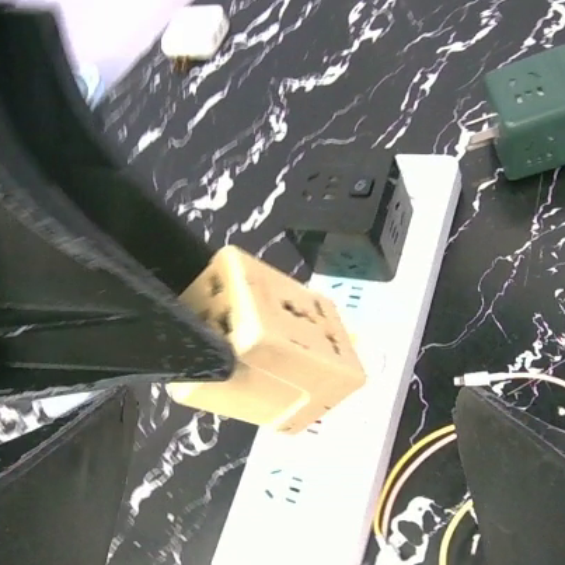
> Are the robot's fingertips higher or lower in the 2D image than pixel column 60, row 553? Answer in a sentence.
In the 2D image, the robot's fingertips appear higher than pixel column 60, row 553.
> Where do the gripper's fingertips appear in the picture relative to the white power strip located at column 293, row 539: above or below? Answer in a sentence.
The gripper's fingertips appear above the white power strip located at column 293, row 539 in the picture.
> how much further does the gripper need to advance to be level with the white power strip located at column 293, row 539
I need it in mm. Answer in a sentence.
For the fingertips to be even with the white power strip located at column 293, row 539, the arm must advance 26 mm.
